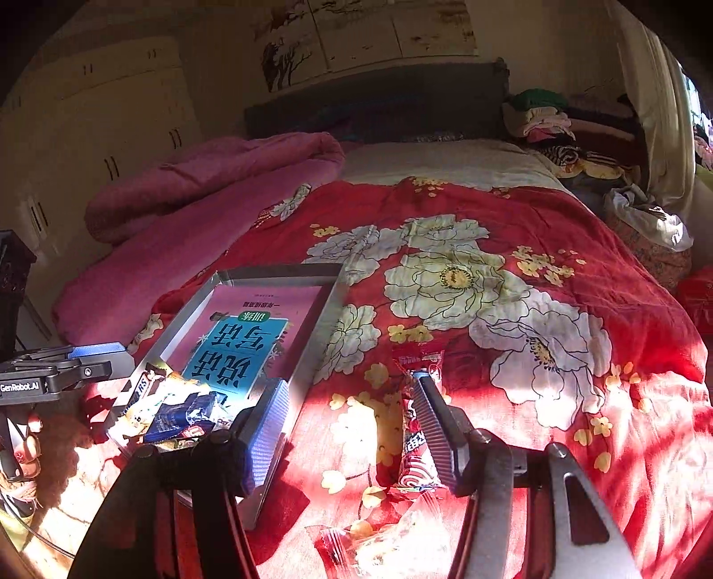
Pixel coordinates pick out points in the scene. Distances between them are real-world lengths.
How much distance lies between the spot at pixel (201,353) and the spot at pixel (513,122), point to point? It comes to 189.0 cm.
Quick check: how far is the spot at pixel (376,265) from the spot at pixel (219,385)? I get 24.4 cm.
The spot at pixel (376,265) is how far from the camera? 36.1 cm from the camera.
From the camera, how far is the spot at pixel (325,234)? It's roughly 47.3 cm from the lens.
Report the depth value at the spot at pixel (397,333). 25.5 cm.
